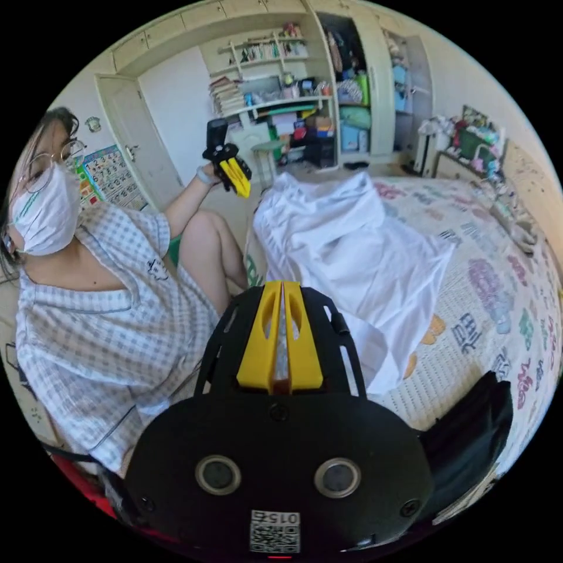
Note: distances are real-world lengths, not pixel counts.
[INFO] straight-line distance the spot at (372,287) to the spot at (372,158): 231.7 cm
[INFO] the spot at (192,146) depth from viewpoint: 153.3 cm
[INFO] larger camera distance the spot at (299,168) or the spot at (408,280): the spot at (299,168)
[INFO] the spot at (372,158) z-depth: 154.1 cm
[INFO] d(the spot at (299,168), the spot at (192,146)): 147.5 cm
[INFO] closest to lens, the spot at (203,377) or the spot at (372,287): the spot at (203,377)
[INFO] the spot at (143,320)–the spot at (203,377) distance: 31.9 cm
